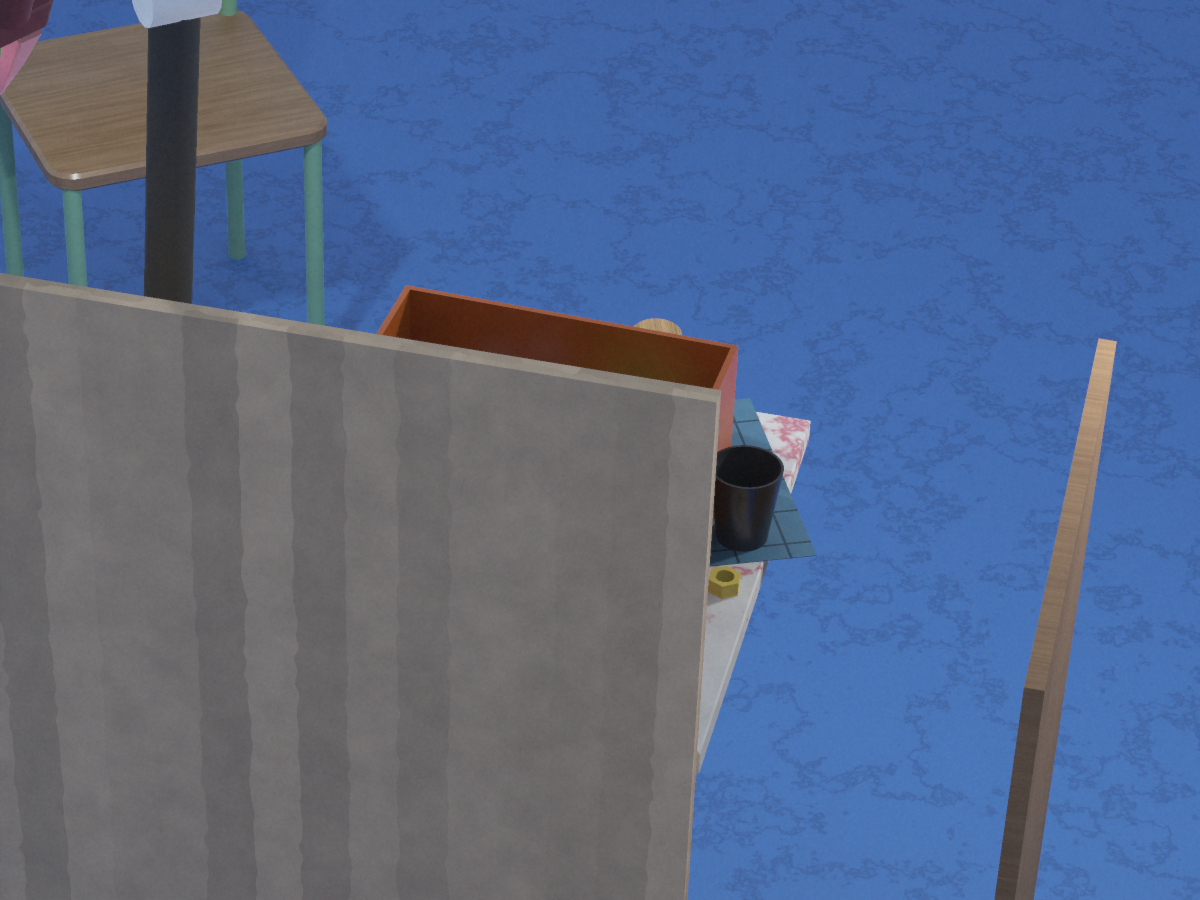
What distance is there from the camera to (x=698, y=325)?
5.48 meters

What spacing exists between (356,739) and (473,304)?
0.60 metres

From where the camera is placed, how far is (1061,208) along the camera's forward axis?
5815 mm

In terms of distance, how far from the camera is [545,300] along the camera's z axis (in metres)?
5.52

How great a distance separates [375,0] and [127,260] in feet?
3.32

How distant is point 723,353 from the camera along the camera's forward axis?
3626mm

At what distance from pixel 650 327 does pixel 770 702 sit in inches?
43.04

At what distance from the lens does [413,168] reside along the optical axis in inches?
230.40

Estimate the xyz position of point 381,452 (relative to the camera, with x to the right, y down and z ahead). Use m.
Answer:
(-0.202, 0.002, 3.088)

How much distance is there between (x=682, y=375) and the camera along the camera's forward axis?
3657 millimetres

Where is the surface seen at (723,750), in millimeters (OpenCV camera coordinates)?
(171, 416, 4610)

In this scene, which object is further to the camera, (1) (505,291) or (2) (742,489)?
(1) (505,291)

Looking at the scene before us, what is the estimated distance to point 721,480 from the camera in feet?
11.65

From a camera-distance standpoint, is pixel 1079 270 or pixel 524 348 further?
pixel 1079 270

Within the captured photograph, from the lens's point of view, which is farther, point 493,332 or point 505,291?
point 505,291

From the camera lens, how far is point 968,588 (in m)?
4.93

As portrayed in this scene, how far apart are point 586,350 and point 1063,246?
2.21 m
